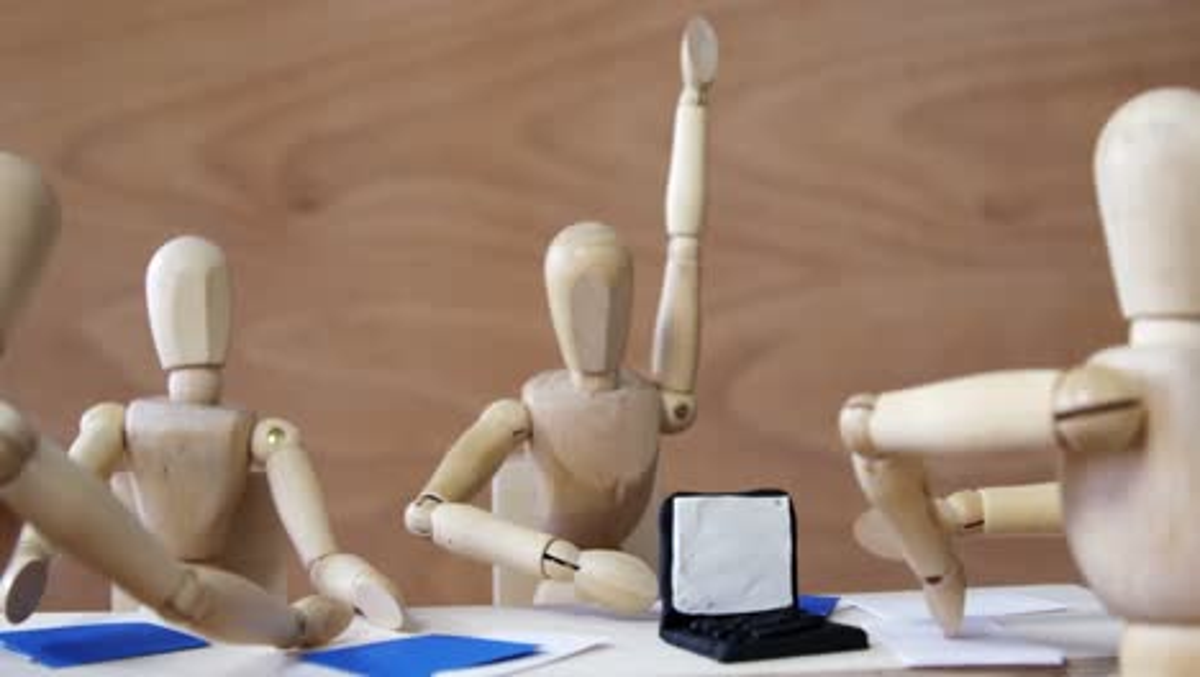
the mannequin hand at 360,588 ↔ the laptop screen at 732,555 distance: 9.6 cm
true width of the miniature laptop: 4.2 cm
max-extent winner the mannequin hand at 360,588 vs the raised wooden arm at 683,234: the raised wooden arm
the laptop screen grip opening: 3.2 cm
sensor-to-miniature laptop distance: 52.4 cm
